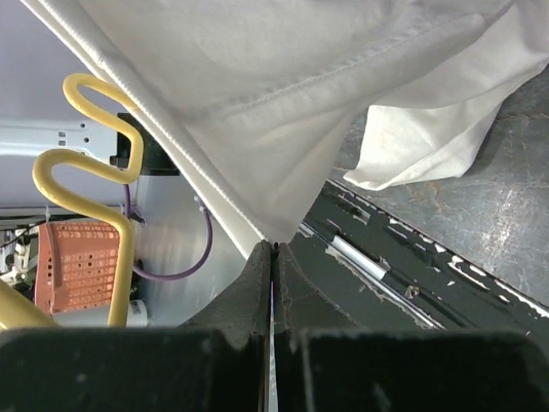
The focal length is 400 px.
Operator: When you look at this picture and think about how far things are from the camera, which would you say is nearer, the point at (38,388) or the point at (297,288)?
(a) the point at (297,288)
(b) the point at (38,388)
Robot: b
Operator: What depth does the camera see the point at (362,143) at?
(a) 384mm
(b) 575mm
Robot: a
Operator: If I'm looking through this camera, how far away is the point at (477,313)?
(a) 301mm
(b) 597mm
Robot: a
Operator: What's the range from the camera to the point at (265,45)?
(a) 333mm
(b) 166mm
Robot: b
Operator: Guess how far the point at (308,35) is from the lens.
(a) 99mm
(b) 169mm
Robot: b
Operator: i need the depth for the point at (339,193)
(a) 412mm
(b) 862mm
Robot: a
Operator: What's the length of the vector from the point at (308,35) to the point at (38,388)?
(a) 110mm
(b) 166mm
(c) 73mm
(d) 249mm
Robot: b
